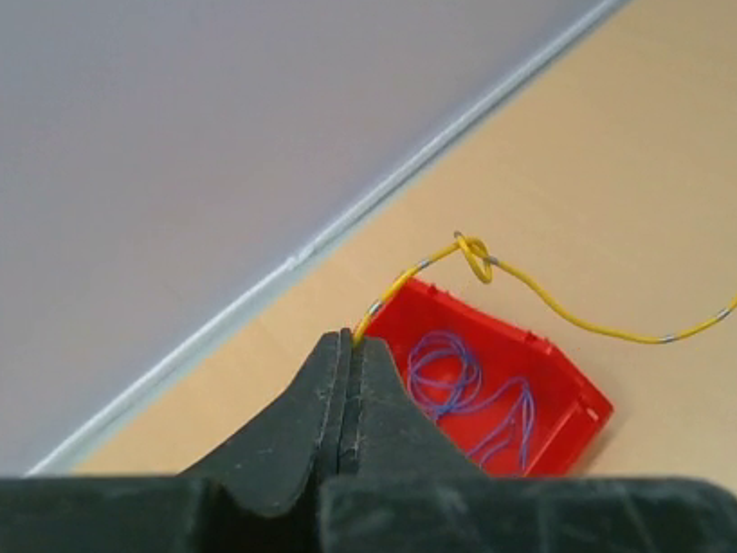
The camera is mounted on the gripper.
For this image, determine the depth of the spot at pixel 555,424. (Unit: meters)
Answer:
0.471
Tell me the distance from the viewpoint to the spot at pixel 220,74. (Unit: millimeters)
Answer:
580
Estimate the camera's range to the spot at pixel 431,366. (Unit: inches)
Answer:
22.7
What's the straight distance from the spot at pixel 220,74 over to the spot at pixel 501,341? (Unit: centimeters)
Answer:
31.3
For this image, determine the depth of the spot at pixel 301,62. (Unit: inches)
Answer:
24.2
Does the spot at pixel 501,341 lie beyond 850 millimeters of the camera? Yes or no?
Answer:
no
